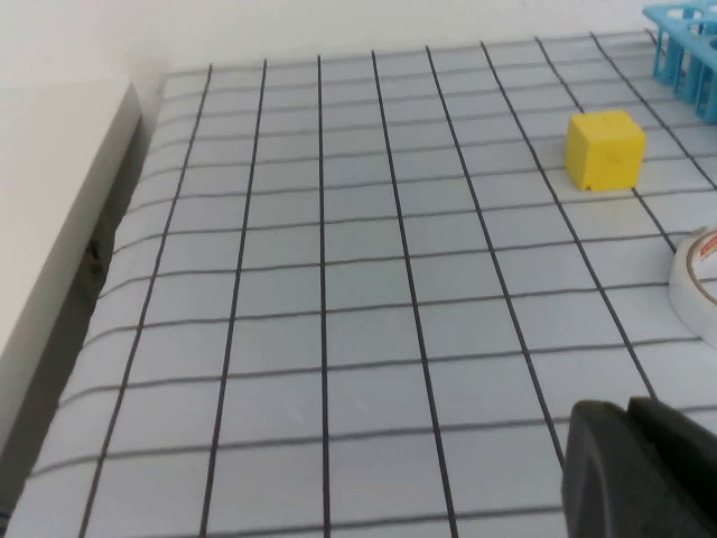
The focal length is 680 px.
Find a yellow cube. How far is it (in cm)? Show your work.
Pixel: (605, 149)
Edges: (566, 150), (644, 150)
Span in pixels = 644 - 566 = 78 px
True span ~ 5.0 cm
Depth = focal length * true span / span in pixels = 680 * 5.0 / 78 = 43.6 cm
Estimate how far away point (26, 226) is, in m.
0.498
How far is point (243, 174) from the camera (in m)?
0.518
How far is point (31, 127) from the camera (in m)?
0.631
